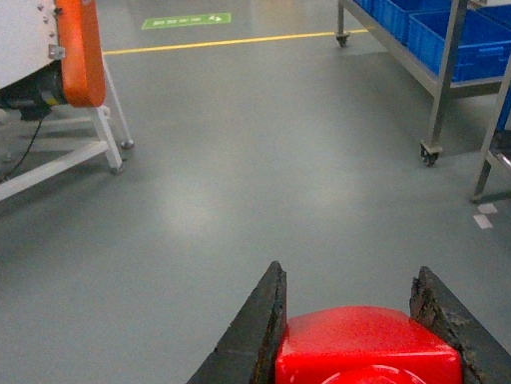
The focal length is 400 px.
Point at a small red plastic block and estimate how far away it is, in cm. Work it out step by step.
Location: (359, 344)
Edge pixels: (281, 345), (446, 345)
Span in the image = 446 - 281 = 165 px
Real span ~ 3.0 cm
Distance from the camera = focal length * real span / span in the image = 400 * 3.0 / 165 = 7.3 cm
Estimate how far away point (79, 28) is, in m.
1.36
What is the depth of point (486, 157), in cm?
144.8
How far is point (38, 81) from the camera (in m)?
1.38
